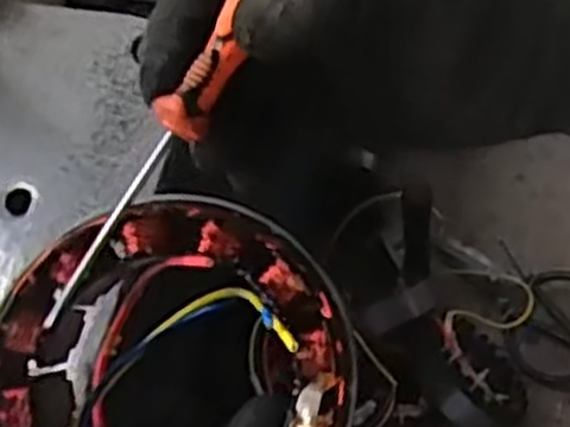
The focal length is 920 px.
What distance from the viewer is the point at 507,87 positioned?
299 mm

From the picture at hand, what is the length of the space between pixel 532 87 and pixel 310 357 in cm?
11.7

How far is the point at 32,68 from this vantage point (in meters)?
0.498

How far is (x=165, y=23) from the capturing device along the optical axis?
0.286m

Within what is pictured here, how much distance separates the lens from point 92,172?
0.459 m

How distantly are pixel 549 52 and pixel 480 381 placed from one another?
48.7 cm

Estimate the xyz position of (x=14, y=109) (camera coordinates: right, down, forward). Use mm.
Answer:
(-132, -53, 483)

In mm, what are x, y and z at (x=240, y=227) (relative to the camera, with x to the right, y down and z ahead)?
(-13, 4, 304)

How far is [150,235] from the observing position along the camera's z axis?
1.002ft

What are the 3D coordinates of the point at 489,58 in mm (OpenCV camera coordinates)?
(66, -50, 287)

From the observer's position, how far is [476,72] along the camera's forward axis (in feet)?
0.954

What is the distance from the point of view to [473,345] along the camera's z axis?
2.741 feet

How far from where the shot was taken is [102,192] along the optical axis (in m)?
0.453

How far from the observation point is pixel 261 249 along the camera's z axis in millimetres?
303
